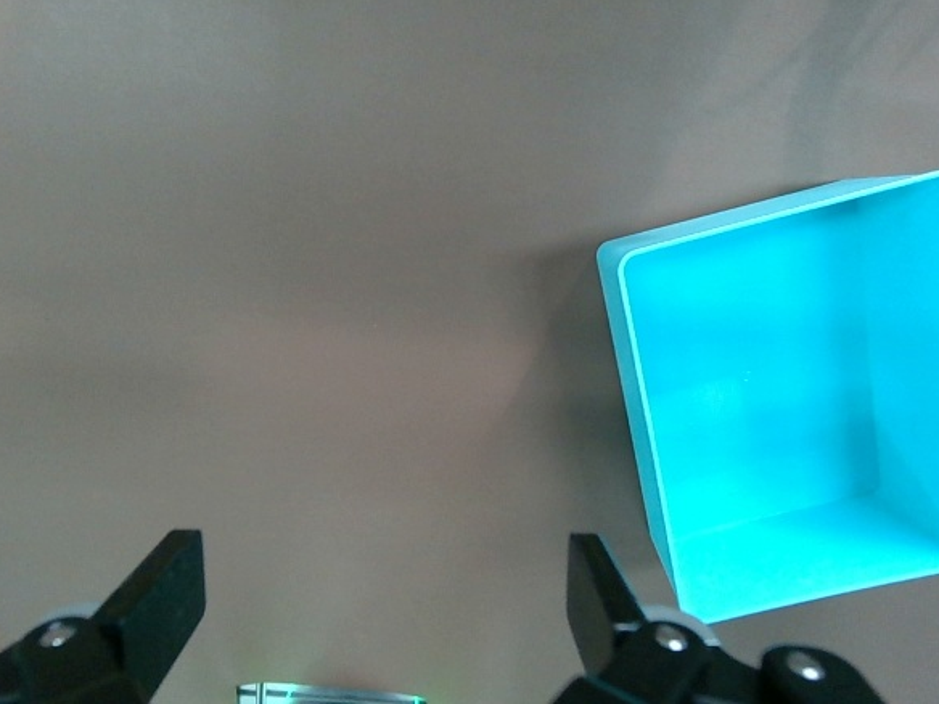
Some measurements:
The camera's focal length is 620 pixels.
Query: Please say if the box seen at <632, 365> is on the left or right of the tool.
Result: right
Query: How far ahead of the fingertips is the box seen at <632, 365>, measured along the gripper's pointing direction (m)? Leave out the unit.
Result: 0.302
